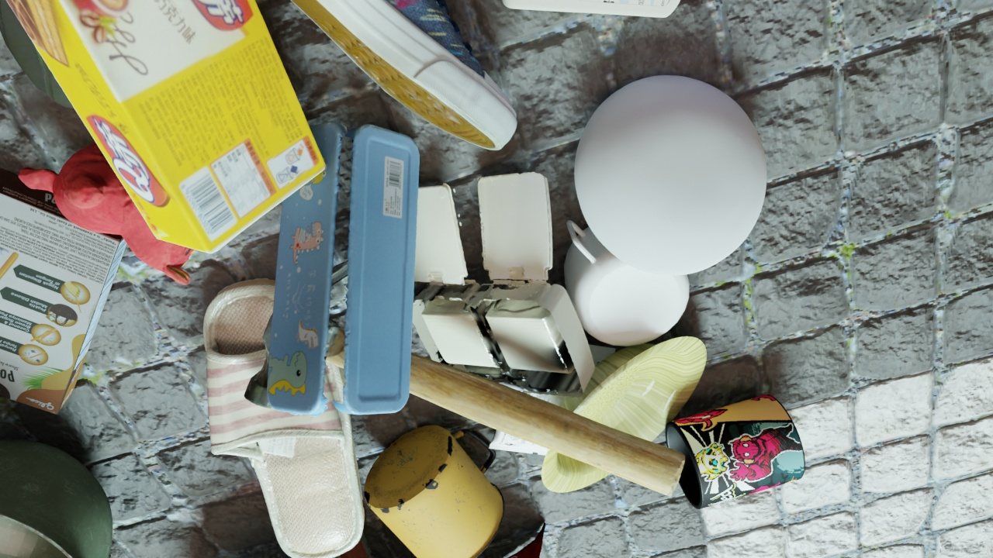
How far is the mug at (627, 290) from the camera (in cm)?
57.5
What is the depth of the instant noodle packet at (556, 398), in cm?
66.3
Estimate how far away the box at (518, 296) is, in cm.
56.4
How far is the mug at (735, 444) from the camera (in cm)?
68.1
